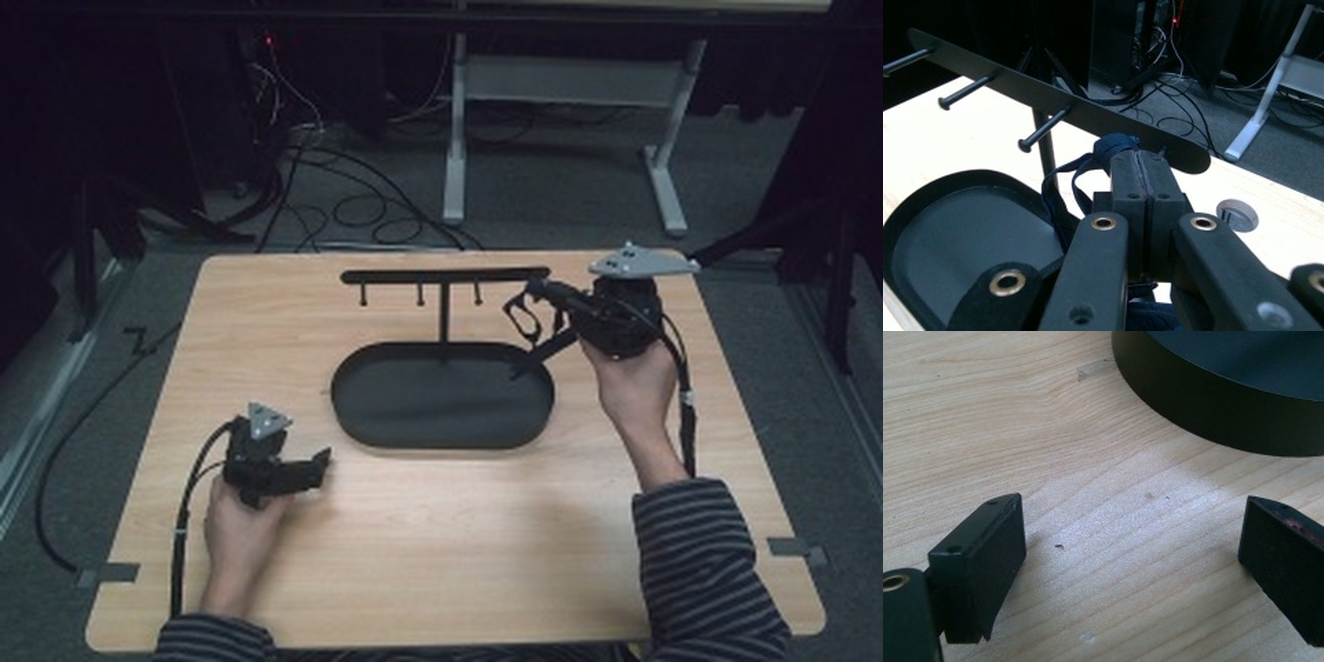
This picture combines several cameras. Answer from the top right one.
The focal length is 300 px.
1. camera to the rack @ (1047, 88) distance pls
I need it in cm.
Depth: 18.9 centimeters.
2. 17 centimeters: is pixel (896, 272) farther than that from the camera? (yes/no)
yes
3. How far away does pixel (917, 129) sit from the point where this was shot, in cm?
Maybe 47.0 centimeters.
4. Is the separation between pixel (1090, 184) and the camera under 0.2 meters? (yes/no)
no
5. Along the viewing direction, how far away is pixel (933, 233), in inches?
It's roughly 13.1 inches from the lens.
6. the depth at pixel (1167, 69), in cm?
Depth: 191.6 centimeters.
